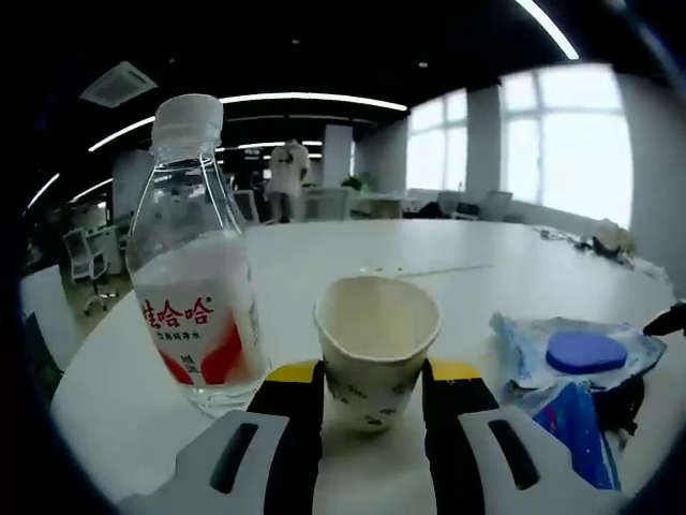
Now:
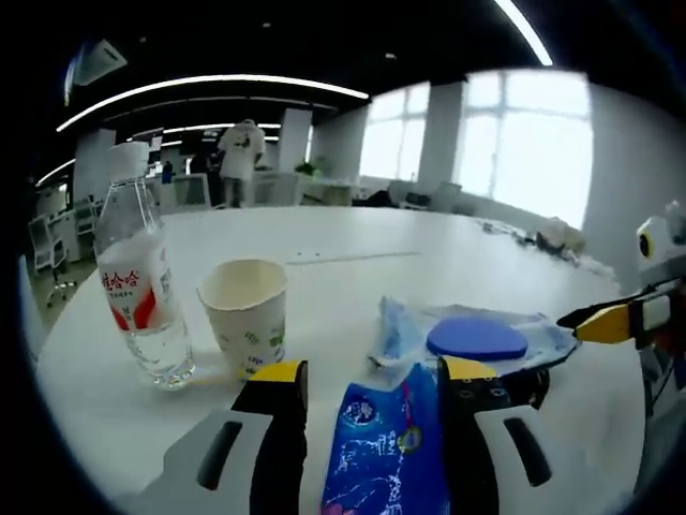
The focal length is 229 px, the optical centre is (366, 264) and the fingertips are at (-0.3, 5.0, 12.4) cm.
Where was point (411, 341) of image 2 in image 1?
[532, 358]
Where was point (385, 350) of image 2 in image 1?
[519, 370]
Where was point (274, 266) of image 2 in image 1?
[400, 283]
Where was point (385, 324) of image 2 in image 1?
[509, 342]
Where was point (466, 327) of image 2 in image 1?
[575, 340]
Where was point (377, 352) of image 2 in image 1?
[513, 373]
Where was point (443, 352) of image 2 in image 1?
[565, 367]
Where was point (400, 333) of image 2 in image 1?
[522, 350]
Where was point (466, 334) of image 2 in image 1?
[578, 347]
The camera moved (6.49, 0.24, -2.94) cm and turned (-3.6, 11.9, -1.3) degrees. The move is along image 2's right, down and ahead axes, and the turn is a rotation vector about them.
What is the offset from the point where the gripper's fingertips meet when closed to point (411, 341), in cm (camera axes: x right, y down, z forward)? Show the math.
In image 1: (532, 358)
Lens distortion: too large to triangulate
Depth by eye ≈ 20.5 cm
Right of the camera ≈ 4.2 cm
Down from the camera ≈ 7.3 cm
Offset = (right, down, depth) − fingertips = (4.2, 7.3, 20.5) − (-0.3, 5.0, 12.4) = (4.5, 2.3, 8.1) cm
Is that point where the fingertips would close? no
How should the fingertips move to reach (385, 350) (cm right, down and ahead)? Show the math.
In image 1: (519, 370)
Lens distortion: too large to triangulate
Depth by eye ≈ 18.4 cm
Right of the camera ≈ 1.6 cm
Down from the camera ≈ 7.2 cm
Offset = (right, down, depth) − fingertips = (1.6, 7.2, 18.4) − (-0.3, 5.0, 12.4) = (1.9, 2.2, 6.0) cm
Is that point where the fingertips would close? no
